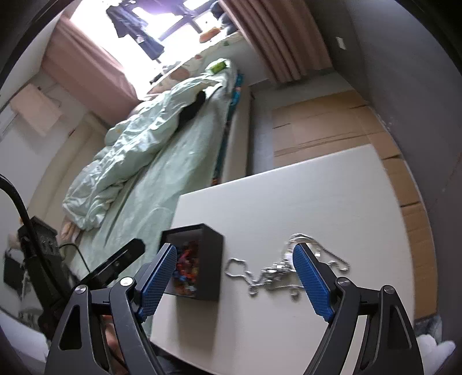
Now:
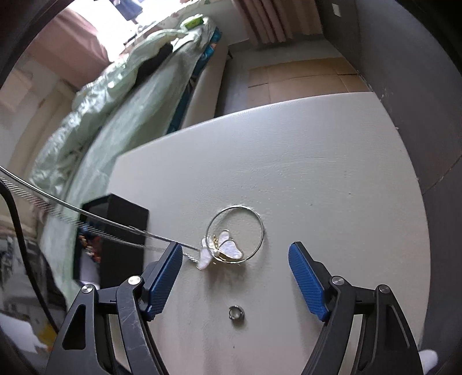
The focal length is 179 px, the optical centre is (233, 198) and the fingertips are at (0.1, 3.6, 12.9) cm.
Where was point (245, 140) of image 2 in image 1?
[288, 189]
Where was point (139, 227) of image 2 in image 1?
[218, 248]
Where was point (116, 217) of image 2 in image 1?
[206, 241]
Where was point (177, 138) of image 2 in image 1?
[235, 184]
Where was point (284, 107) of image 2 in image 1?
[311, 164]
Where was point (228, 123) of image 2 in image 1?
[273, 176]
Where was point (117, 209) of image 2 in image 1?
[206, 234]
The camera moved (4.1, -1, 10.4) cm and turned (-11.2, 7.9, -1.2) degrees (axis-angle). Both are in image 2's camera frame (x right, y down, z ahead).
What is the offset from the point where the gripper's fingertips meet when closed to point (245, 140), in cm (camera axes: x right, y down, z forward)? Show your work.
In image 1: (288, 189)
Lens distortion: too large to triangulate
Depth by eye ≈ 17.5 cm
Right of the camera ≈ 1.2 cm
Down from the camera ≈ -5.9 cm
From the fingertips = (right, down, depth) − fingertips = (1.2, -5.9, 17.5) − (0.1, 3.6, 12.9) = (1.1, -9.5, 4.6) cm
Between the fingers? no
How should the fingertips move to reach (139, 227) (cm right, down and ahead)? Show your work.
In image 1: (218, 248)
Lens distortion: too large to triangulate
Depth by eye ≈ 17.7 cm
Right of the camera ≈ -10.5 cm
Down from the camera ≈ 3.2 cm
From the fingertips = (right, down, depth) − fingertips = (-10.5, 3.2, 17.7) − (0.1, 3.6, 12.9) = (-10.6, -0.4, 4.8) cm
Between the fingers? no
